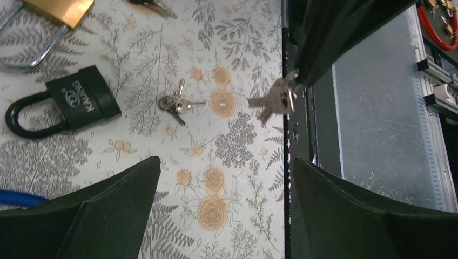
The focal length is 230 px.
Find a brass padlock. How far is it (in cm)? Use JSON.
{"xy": [66, 12], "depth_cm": 24.2}
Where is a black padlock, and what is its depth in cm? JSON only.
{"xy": [80, 93], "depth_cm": 22.0}
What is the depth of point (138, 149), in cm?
26.0
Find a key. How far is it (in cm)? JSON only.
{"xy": [166, 13], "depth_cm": 31.6}
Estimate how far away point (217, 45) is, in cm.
34.7
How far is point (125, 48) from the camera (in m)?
0.28
